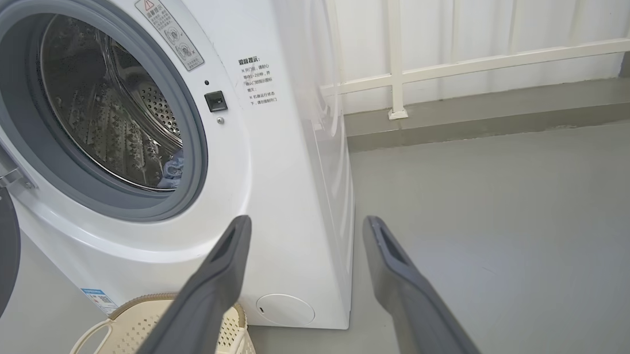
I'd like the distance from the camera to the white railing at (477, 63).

about 1.011 meters

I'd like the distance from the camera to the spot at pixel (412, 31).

about 1.001 meters

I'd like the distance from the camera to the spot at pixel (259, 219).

about 0.376 meters

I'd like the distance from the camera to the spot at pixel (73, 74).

about 0.496 meters

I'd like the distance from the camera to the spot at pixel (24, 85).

about 0.361 meters

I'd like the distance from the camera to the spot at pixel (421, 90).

about 1.169 meters

